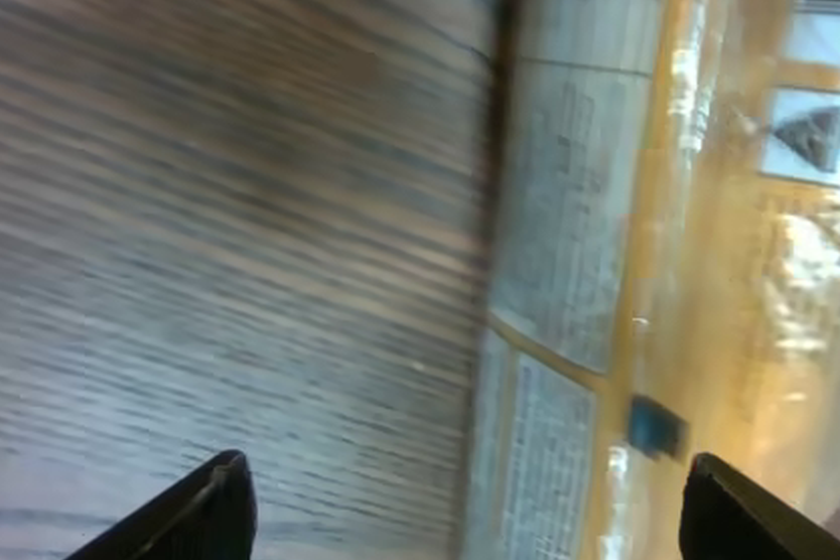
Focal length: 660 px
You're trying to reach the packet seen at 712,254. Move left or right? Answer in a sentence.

That's right.

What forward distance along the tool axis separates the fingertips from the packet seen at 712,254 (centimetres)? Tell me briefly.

About 4.1 cm, forward only.

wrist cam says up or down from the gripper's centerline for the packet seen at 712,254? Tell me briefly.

Up from the camera's view.

